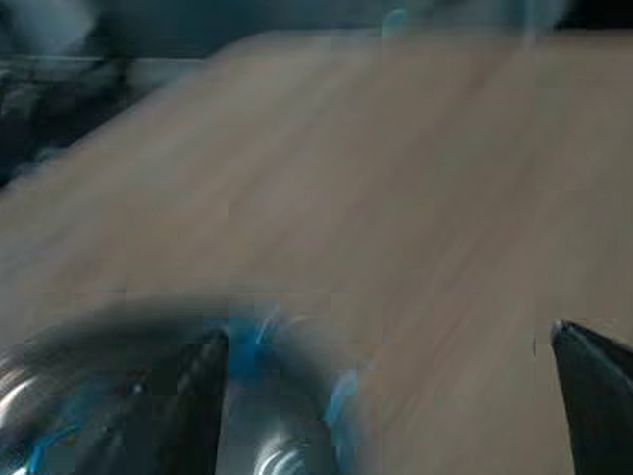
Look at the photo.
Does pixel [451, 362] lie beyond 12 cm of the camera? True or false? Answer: True
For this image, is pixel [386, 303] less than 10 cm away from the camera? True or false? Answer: False
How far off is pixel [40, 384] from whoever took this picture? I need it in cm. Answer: 22.7 cm
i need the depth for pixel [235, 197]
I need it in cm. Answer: 41.5 cm
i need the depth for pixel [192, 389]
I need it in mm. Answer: 88 mm
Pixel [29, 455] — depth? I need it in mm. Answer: 216 mm
